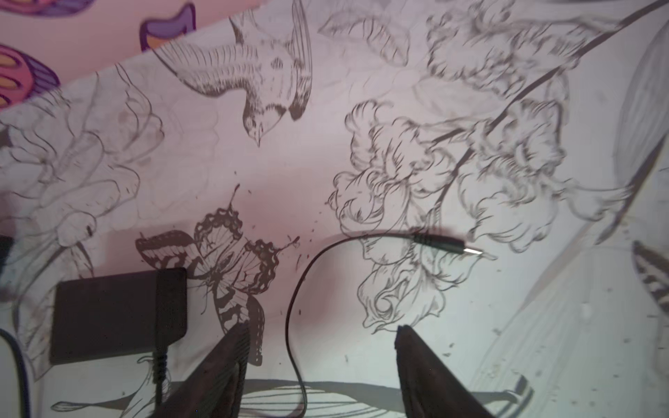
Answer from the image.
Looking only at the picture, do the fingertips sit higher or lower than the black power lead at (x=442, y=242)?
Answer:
Lower.
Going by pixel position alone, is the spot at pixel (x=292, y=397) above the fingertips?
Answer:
No.
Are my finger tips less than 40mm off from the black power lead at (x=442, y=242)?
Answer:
No.
